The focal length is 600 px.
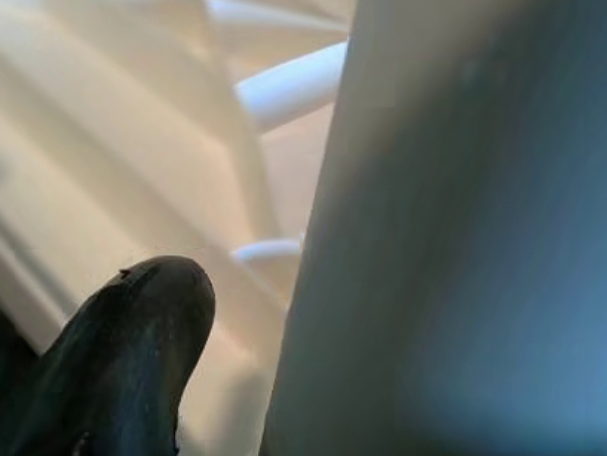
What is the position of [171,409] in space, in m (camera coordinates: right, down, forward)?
(-0.017, 0.024, 0.080)

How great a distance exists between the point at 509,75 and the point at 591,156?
0.42 inches

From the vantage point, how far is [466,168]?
0.060 meters

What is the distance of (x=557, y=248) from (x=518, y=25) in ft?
0.069

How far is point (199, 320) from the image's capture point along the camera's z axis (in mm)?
90

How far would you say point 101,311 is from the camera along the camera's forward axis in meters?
0.074

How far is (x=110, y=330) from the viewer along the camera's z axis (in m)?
0.072

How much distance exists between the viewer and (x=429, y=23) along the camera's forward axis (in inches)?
2.37

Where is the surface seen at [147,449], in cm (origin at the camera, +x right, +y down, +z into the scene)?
(-1.8, 2.5, 6.9)

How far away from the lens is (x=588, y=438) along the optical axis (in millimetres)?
61

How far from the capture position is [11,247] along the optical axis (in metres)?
0.177

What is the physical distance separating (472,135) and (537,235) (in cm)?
1.1

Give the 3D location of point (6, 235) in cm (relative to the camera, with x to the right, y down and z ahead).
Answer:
(-8.9, 0.2, 17.9)

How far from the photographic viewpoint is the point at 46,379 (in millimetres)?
65

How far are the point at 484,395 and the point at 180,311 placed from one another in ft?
0.143

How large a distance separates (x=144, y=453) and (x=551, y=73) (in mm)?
58

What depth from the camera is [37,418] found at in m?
0.061
